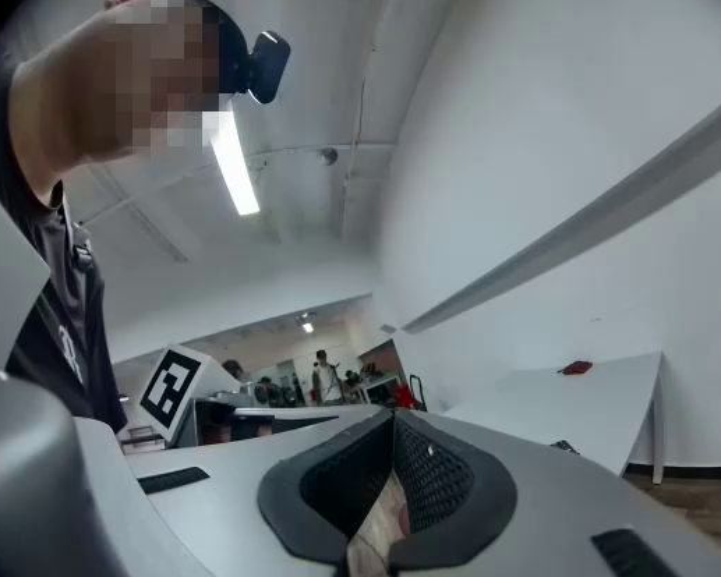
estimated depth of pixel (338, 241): 2.82 meters
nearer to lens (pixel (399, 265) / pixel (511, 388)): pixel (511, 388)
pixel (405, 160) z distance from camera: 1.55 meters
